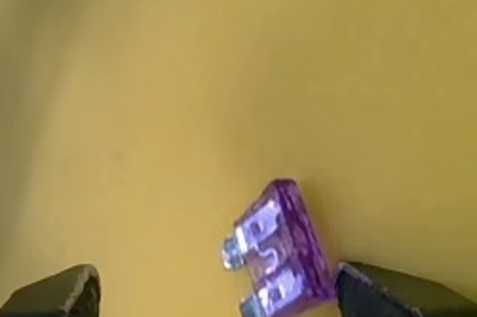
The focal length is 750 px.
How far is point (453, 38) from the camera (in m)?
0.09
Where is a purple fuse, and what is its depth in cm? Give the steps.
Pixel: (284, 249)
Endpoints: (251, 205), (296, 314)
Apparent span = √((296 - 251)² + (314 - 205)²) = 118 px
Actual span ≈ 1.8 cm
Distance = focal length × actual span / apparent span = 750 × 1.8 / 118 = 11.4 cm
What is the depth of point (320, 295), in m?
0.10
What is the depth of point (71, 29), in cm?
17.5
